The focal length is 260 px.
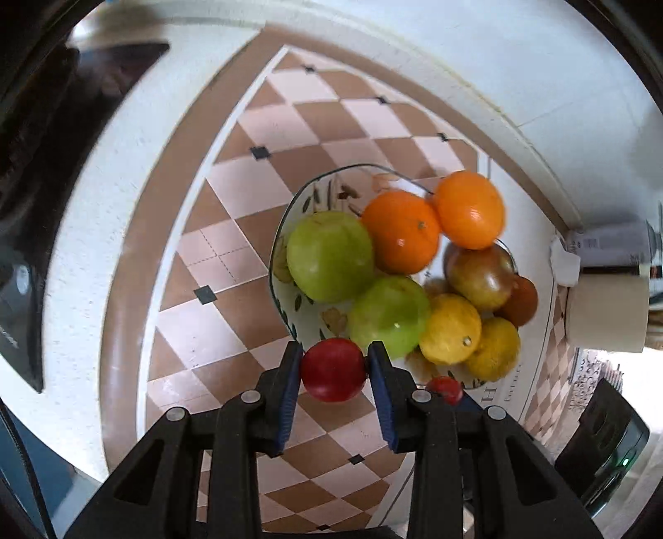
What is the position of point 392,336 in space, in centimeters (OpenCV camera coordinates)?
(3.6, 3.3, 14.9)

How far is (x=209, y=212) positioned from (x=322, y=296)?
10.8 cm

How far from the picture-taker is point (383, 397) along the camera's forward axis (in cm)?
8.6

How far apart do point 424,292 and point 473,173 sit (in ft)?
0.325

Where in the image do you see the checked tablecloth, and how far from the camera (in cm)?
(232, 186), 17.5 cm

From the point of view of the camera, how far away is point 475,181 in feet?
0.507

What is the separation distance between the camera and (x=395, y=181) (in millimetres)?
190

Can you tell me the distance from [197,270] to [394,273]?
0.465 ft

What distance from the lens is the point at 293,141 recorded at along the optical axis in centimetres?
19.0

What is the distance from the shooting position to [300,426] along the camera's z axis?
7.49 inches

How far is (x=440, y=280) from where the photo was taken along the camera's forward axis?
223 mm

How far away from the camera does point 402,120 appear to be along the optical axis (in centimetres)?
22.4

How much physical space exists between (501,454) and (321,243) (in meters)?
0.121

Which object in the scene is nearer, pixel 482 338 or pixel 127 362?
pixel 127 362

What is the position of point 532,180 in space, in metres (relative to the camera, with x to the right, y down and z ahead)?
(0.332, -0.169, 0.301)

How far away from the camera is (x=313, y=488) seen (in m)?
0.192

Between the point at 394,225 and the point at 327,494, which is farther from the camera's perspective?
the point at 327,494

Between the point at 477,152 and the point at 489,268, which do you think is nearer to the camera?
the point at 489,268
